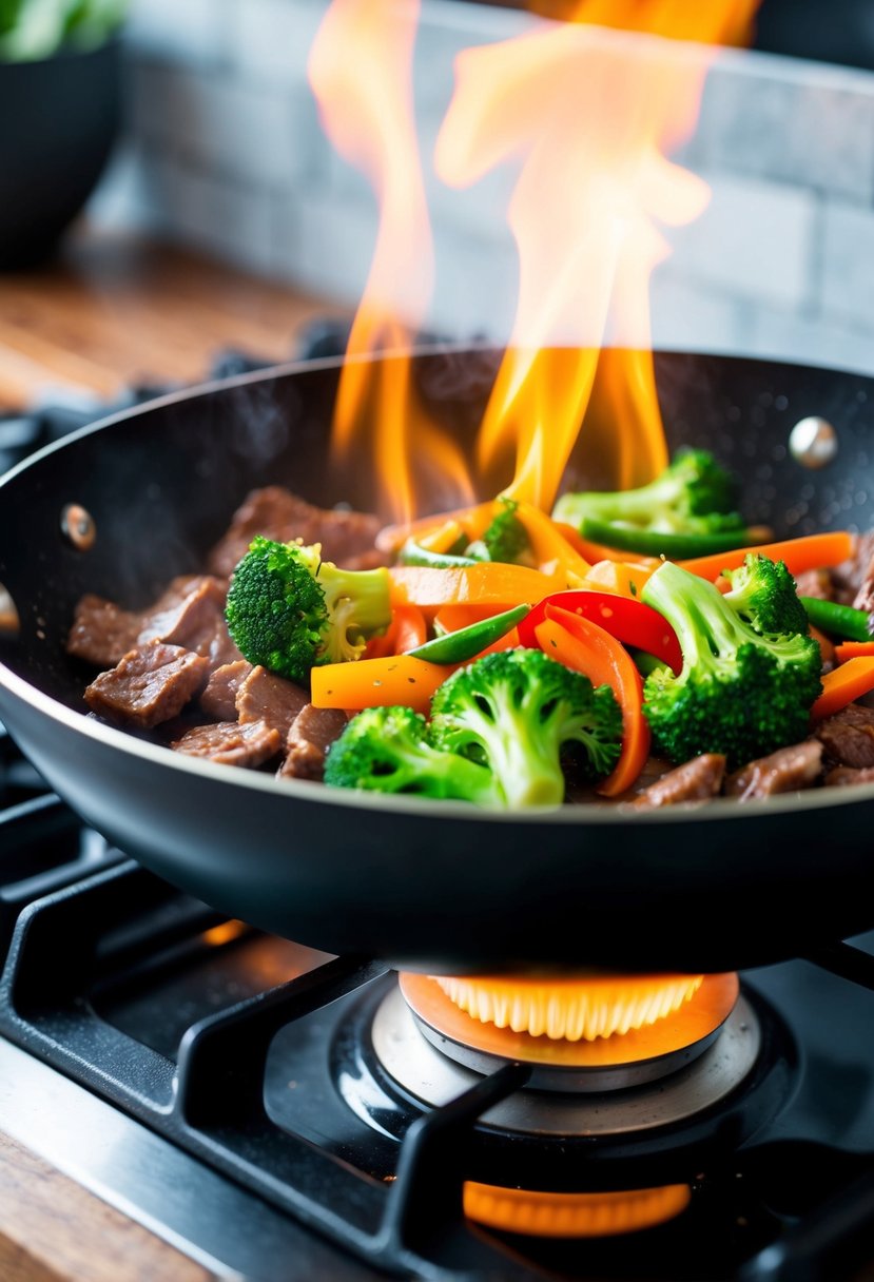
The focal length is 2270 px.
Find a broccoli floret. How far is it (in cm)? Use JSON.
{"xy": [730, 672], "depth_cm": 63.5}
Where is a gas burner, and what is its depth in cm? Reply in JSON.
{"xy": [571, 1081], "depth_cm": 65.6}
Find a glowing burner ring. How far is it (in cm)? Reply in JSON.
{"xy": [576, 1055], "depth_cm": 65.4}
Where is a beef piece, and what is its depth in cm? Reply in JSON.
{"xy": [296, 524], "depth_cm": 81.3}
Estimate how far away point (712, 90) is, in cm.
99.2
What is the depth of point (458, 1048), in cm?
67.2
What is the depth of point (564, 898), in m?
0.555
